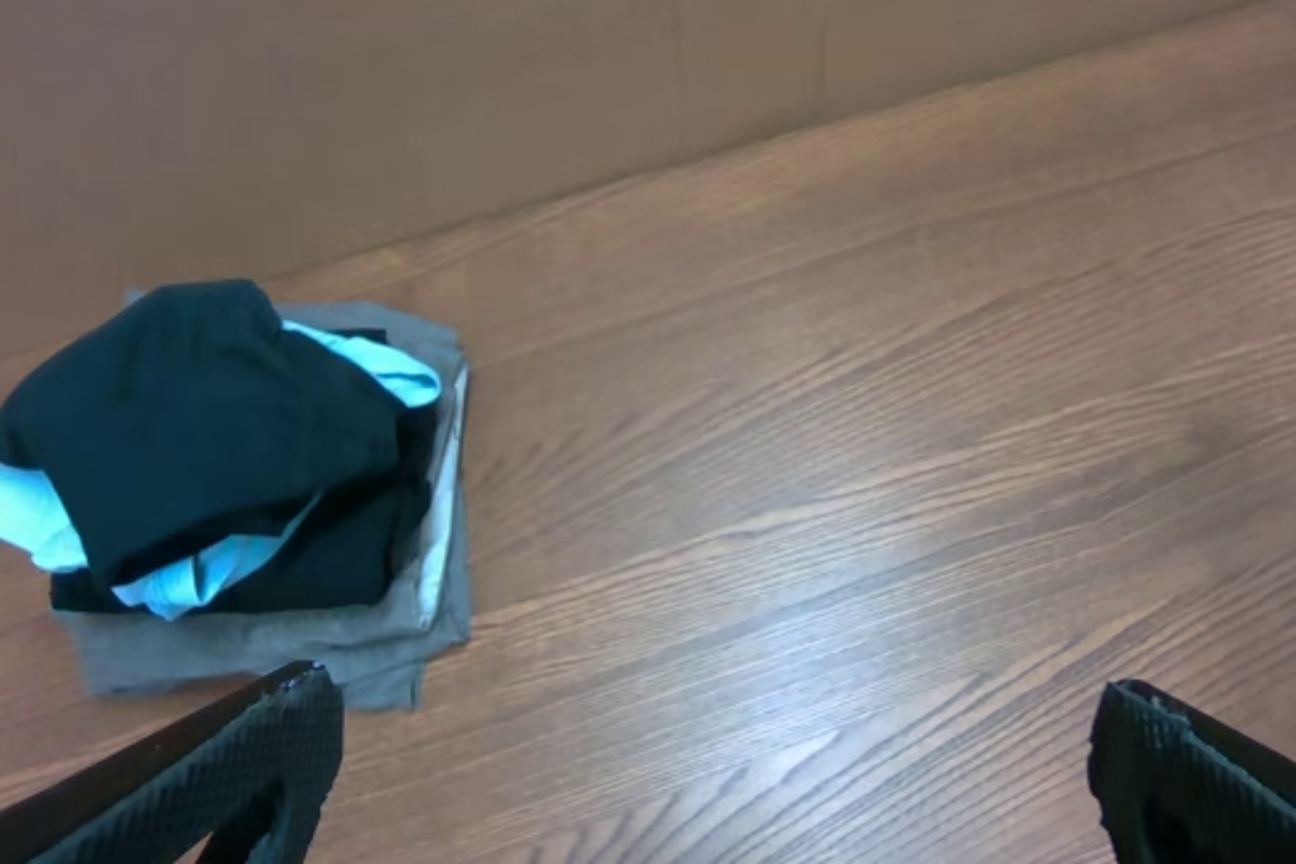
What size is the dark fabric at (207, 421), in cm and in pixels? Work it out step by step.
Physical size ≈ 16.7 cm
Edge pixels: (68, 513), (321, 347)
Size in pixels = sqrt((321 - 68)^2 + (513 - 347)^2) = 303 px
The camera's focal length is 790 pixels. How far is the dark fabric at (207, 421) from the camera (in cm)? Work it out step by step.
Depth = focal length * physical size / size in pixels = 790 * 16.7 / 303 = 43.5 cm
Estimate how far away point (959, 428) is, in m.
0.640
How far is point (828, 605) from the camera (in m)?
0.575
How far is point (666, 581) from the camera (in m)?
0.585
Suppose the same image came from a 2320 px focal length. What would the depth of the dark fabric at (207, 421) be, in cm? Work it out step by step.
Depth = focal length * physical size / size in pixels = 2320 * 16.7 / 303 = 127.9 cm
